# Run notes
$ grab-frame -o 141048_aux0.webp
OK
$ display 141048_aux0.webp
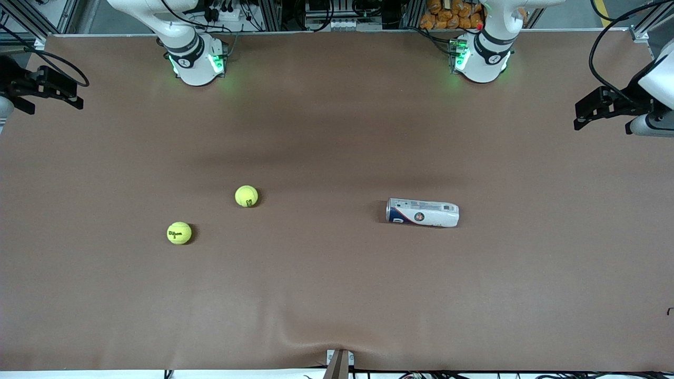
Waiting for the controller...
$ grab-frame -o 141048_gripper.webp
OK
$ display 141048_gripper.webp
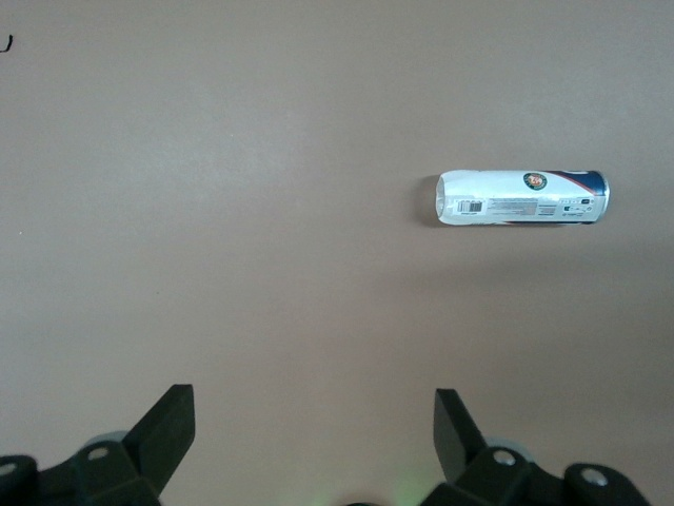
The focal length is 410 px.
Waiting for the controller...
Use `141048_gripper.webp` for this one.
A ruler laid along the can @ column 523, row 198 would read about 222 millimetres.
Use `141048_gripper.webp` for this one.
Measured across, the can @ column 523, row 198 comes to 68 millimetres.
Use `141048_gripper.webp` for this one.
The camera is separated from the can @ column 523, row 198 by 529 millimetres.
